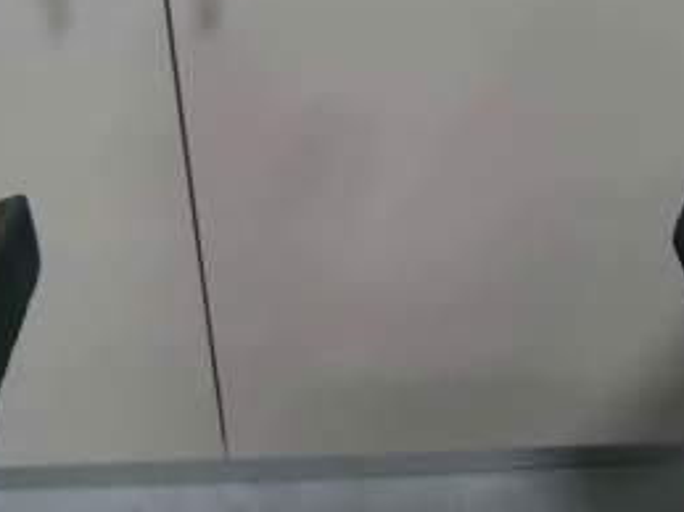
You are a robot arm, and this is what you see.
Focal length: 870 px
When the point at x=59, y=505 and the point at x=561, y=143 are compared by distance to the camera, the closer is the point at x=561, y=143.
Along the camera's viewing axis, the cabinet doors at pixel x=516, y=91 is 482 millimetres out.
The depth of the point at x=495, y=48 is 463 millimetres.
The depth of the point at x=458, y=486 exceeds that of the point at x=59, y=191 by 289 millimetres.
